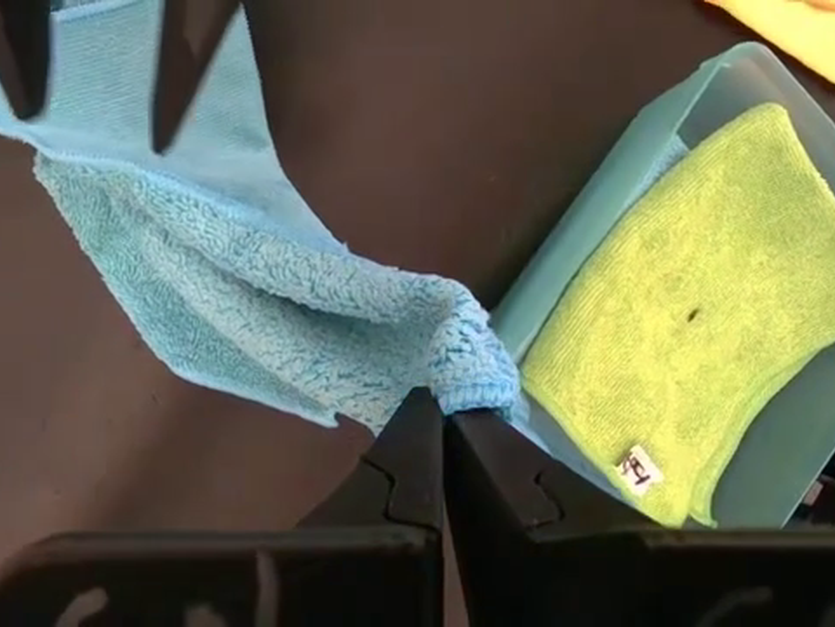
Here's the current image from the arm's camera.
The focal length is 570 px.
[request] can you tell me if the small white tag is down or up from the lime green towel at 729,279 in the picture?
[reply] down
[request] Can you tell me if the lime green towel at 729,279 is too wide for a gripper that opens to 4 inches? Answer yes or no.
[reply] Yes.
